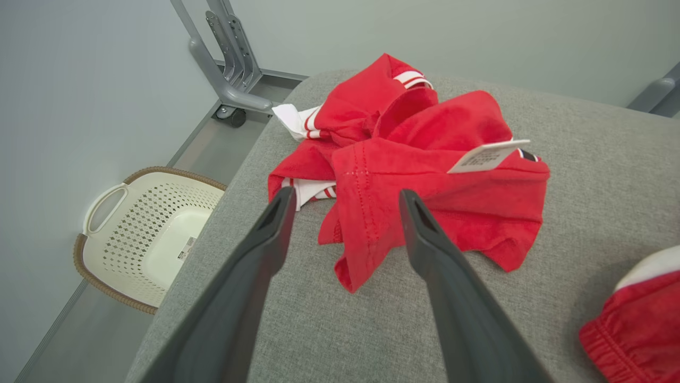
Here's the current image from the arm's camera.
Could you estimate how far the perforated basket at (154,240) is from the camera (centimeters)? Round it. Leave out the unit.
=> 59
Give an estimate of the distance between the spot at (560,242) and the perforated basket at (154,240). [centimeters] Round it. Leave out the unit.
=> 72
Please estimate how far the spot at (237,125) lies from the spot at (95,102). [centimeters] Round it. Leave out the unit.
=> 35
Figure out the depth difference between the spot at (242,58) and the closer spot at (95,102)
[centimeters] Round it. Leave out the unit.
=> 25
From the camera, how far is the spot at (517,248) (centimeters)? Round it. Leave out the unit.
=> 16
